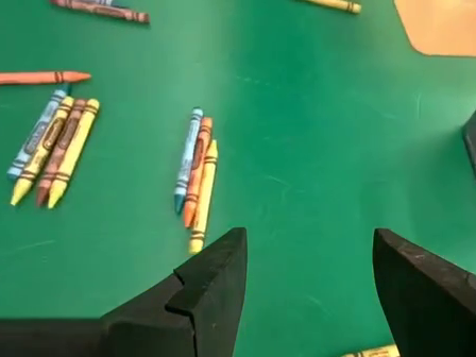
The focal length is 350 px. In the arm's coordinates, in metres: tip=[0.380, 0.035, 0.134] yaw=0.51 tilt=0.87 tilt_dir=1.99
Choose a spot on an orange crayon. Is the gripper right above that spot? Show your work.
Orange crayon: pixel (203, 142)
Going straight down, the gripper lands at: (278, 315)
Offset right in the picture ≈ -0.061 m
Offset up in the picture ≈ 0.125 m
Picture right, in the arm's axes = (cos(yaw), sin(yaw)) = (cos(0.51), sin(0.51)) = (0.873, 0.488)
Picture up, in the arm's axes = (-sin(yaw), cos(yaw)) = (-0.488, 0.873)
Move = offset right · picture right + offset up · picture up = -0.061 · (0.873, 0.488) + 0.125 · (-0.488, 0.873) = (-0.114, 0.079) m
Goal = tip + move = (0.380, 0.035) + (-0.114, 0.079) = (0.266, 0.114) m
Distance to move = √((-0.114)² + 0.079²) = 0.139 m
Lined up (within 0.02 m)? 0.139 ≥ 0.02, so no
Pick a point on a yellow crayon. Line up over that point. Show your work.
Yellow crayon: pixel (33, 168)
Going straight down, the gripper lands at: (278, 315)
Offset right in the picture ≈ -0.174 m
Offset up in the picture ≈ 0.090 m
Picture right, in the arm's axes = (cos(yaw), sin(yaw)) = (cos(0.51), sin(0.51)) = (0.873, 0.488)
Picture up, in the arm's axes = (-sin(yaw), cos(yaw)) = (-0.488, 0.873)
Move = offset right · picture right + offset up · picture up = -0.174 · (0.873, 0.488) + 0.090 · (-0.488, 0.873) = (-0.196, -0.006) m
Goal = tip + move = (0.380, 0.035) + (-0.196, -0.006) = (0.184, 0.029) m
Distance to move = √((-0.196)² + (-0.006)²) = 0.196 m
Lined up before moving (within 0.02 m)? 0.196 ≥ 0.02, so no
